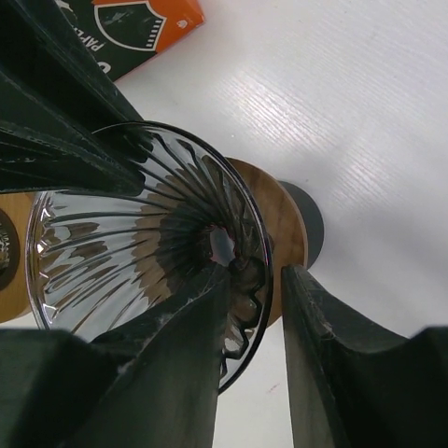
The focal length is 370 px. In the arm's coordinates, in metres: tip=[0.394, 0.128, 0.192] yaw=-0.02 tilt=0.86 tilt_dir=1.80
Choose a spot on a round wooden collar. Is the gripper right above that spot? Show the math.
Round wooden collar: at (278, 210)
Spot straight below the gripper: (262, 262)
Error right in the picture: about 0.002 m
Error up in the picture: about 0.022 m
Picture right, in the arm's axes = (cos(yaw), sin(yaw)) = (cos(-0.02), sin(-0.02)) = (1.000, -0.020)
Picture up, in the arm's axes = (-sin(yaw), cos(yaw)) = (0.020, 1.000)
Move = error right * picture right + error up * picture up = 0.002 * (1.000, -0.020) + 0.022 * (0.020, 1.000) = (0.002, 0.022) m
Goal = tip + move = (0.394, 0.128) + (0.002, 0.022) = (0.396, 0.150) m
Length of the move = sqrt(0.002^2 + 0.022^2) = 0.022 m
Lined up (within 0.02 m)? 0.022 >= 0.02, so no
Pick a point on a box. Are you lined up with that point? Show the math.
Box: at (123, 33)
Spot straight below the gripper: (262, 262)
Error right in the picture: about -0.160 m
Error up in the picture: about 0.173 m
Picture right, in the arm's axes = (cos(yaw), sin(yaw)) = (cos(-0.02), sin(-0.02)) = (1.000, -0.020)
Picture up, in the arm's axes = (-sin(yaw), cos(yaw)) = (0.020, 1.000)
Move = error right * picture right + error up * picture up = -0.160 * (1.000, -0.020) + 0.173 * (0.020, 1.000) = (-0.157, 0.176) m
Goal = tip + move = (0.394, 0.128) + (-0.157, 0.176) = (0.237, 0.304) m
Length of the move = sqrt((-0.157)^2 + 0.176^2) = 0.236 m
Lined up (within 0.02 m)? 0.236 >= 0.02, so no
